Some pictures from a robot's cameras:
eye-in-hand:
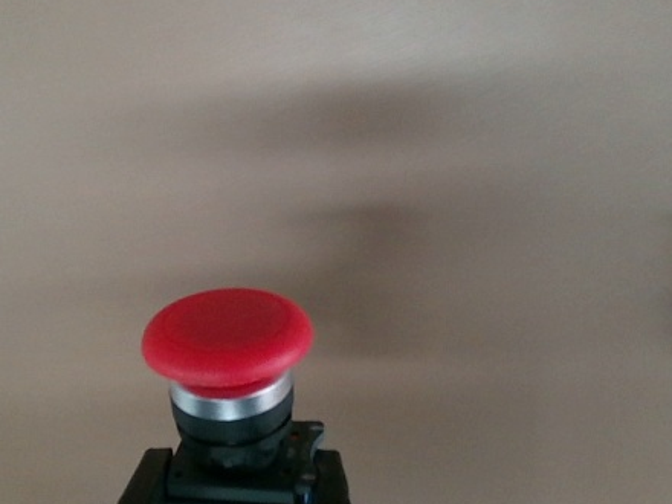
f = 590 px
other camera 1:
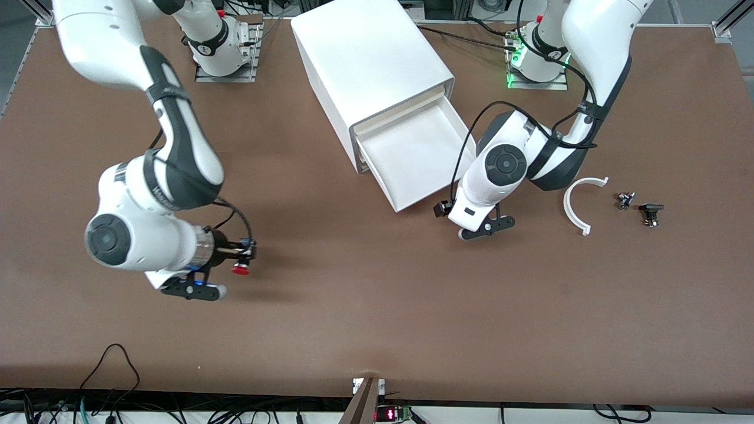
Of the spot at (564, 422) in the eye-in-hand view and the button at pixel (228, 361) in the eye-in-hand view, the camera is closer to the button at pixel (228, 361) in the eye-in-hand view.
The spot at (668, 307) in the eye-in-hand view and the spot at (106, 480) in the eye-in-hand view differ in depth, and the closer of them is the spot at (668, 307) in the eye-in-hand view.
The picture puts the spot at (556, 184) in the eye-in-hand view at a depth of 0.306 meters.
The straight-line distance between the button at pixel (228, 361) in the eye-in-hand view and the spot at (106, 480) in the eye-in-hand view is 0.312 meters.
